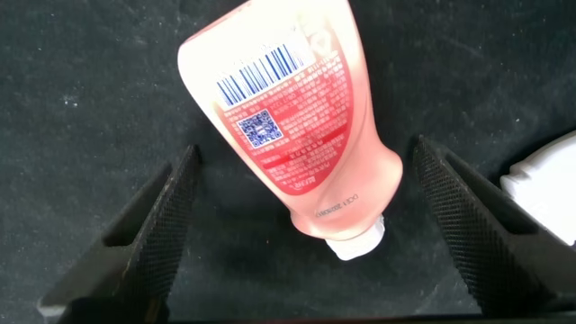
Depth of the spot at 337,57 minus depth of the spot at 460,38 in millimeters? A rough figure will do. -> -26 millimetres
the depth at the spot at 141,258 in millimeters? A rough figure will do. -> 73 millimetres
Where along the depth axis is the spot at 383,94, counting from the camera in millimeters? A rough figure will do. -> 119 millimetres
